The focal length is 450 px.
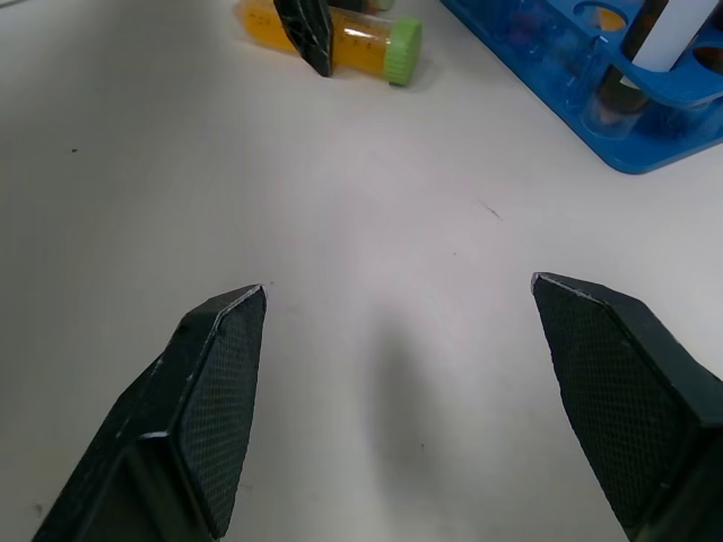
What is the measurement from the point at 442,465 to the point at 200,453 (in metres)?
0.095

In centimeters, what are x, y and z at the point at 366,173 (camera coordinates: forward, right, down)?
(20.7, 0.5, -4.5)

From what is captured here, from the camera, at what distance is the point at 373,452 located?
139 millimetres

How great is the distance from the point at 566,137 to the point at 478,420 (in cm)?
16.9

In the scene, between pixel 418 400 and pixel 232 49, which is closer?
pixel 418 400

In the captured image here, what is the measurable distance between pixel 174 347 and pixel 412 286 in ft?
0.384

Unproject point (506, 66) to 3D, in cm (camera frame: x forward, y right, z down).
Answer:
(26.7, 9.1, -12.4)

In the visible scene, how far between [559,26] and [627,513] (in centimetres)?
23.9

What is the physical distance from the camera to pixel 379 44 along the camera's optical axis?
0.232 metres

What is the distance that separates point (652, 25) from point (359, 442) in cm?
21.3

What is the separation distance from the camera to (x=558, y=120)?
245mm

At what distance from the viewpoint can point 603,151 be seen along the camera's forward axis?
0.226 m

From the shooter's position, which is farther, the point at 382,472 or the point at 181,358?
the point at 382,472

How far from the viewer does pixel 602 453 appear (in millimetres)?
73

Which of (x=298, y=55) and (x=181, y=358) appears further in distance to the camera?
(x=298, y=55)

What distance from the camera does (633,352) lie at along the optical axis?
0.216 ft

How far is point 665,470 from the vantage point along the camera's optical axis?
6.0 centimetres

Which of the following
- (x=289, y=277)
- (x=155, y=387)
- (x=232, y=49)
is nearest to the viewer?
(x=155, y=387)

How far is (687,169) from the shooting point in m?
0.230

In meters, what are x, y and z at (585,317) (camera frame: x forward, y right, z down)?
(0.078, 0.041, 0.008)

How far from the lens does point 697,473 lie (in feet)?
0.187

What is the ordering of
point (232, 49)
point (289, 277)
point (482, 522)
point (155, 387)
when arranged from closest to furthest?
point (155, 387), point (482, 522), point (289, 277), point (232, 49)

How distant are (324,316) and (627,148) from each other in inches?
7.19
